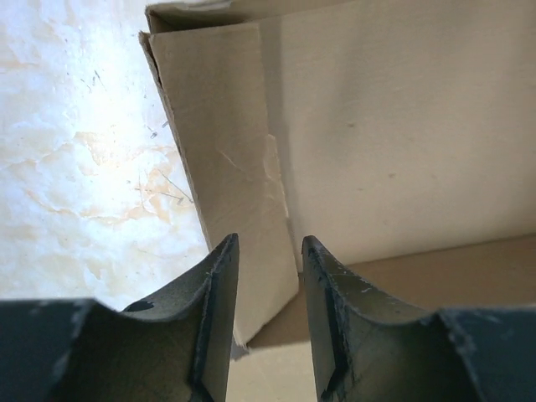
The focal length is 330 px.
[request] What's the distance to the box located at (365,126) from the camera position (m)? Just the number.
[reply] 0.205
[request] For alignment with the box, what lateral step should the arm take (m)?
[reply] 0.057 right
